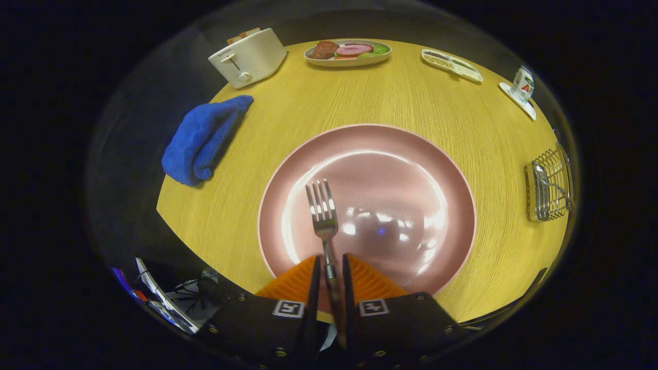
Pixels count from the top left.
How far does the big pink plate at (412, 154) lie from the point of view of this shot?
15.0 cm
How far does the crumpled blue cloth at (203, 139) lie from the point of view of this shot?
17.8 cm
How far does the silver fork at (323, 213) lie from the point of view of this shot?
15.8 cm
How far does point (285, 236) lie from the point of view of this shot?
15.7 cm
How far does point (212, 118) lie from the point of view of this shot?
17.8 cm
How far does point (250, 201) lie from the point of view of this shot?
18.8 cm
